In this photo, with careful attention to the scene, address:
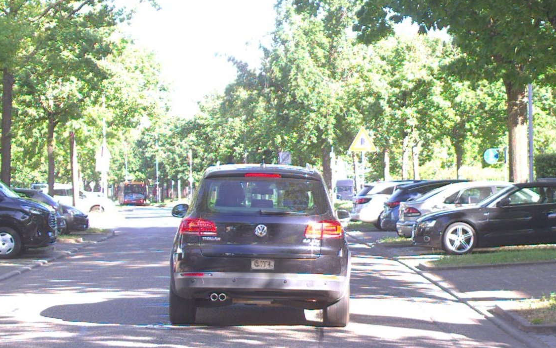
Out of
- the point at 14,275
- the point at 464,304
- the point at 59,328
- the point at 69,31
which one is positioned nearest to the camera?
the point at 59,328

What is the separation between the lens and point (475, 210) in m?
33.3

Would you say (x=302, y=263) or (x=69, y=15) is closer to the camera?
(x=302, y=263)

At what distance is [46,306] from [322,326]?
4.39 m

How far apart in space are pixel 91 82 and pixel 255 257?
38.0m

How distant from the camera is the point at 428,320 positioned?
1848cm

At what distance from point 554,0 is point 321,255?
15.3 meters

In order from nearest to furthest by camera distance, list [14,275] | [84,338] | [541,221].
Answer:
[84,338] → [14,275] → [541,221]

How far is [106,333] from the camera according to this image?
646 inches

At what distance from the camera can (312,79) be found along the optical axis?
258 feet

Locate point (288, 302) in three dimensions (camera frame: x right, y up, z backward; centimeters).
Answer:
(11, -127, -1687)

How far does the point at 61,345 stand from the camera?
50.3 ft

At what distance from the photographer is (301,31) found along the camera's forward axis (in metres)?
79.0

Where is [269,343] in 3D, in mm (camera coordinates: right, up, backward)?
(-78, -1512, -15271)

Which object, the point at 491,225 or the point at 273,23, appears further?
the point at 273,23

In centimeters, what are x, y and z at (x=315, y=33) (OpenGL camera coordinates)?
(176, 649, -7892)

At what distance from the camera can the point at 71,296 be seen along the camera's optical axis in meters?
22.1

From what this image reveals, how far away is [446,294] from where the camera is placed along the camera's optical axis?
22604 millimetres

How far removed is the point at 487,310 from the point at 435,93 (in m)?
36.8

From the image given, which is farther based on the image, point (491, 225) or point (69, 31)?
point (69, 31)

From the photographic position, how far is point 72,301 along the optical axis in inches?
831

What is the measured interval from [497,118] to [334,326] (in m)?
56.3

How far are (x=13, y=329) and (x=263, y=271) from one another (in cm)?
289
